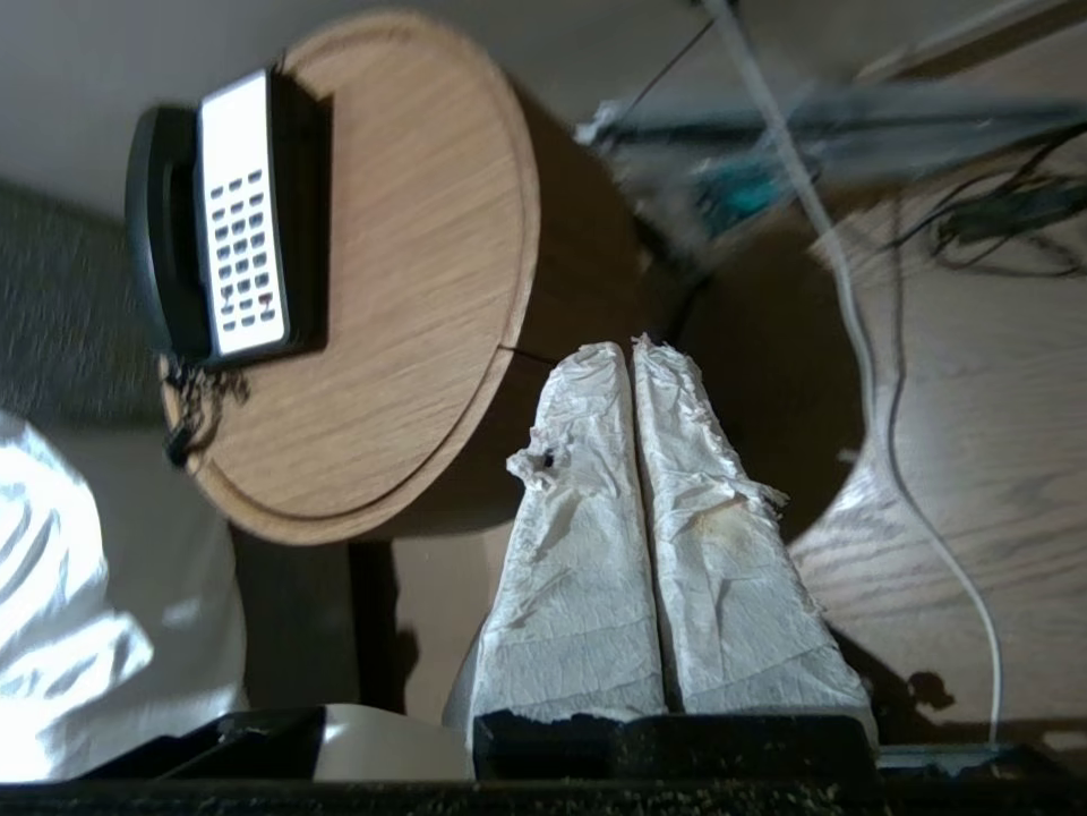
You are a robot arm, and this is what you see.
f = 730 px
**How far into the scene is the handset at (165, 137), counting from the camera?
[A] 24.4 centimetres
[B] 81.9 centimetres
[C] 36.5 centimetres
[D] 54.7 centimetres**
D

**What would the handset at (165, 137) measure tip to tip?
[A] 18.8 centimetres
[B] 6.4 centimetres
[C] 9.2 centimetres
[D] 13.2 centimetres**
A

